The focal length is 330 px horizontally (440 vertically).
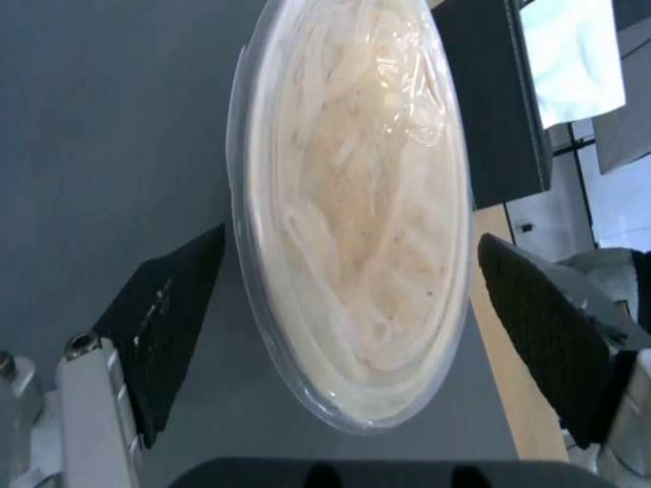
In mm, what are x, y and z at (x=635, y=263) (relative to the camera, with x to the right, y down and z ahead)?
(974, 39, 1021)

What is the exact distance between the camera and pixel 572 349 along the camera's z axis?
0.279ft

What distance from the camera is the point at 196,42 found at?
0.16m

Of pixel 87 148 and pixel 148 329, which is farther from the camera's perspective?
pixel 87 148

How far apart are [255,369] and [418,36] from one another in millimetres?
180

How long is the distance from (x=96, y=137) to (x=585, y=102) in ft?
1.64

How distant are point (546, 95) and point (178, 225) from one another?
1.483 ft

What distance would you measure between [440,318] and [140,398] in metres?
0.14

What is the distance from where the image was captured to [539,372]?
0.321ft

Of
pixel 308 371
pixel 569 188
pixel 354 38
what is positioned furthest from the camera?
pixel 569 188

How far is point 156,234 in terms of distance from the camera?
13.8cm

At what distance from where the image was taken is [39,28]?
0.12 metres

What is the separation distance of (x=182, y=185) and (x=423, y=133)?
0.15 m

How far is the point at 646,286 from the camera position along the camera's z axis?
3.149ft

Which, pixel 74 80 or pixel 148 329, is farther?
pixel 74 80

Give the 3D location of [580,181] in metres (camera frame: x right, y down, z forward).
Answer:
(1.766, -0.336, 2.249)

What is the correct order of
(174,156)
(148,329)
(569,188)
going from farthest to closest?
(569,188) > (174,156) > (148,329)

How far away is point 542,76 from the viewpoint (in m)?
0.40

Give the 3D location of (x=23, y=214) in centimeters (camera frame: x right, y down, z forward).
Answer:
(-10.0, -0.8, 10.8)

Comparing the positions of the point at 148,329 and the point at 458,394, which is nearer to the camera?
the point at 148,329

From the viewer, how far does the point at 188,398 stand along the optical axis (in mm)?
139

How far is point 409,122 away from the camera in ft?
0.70

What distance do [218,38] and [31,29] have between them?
0.08 metres
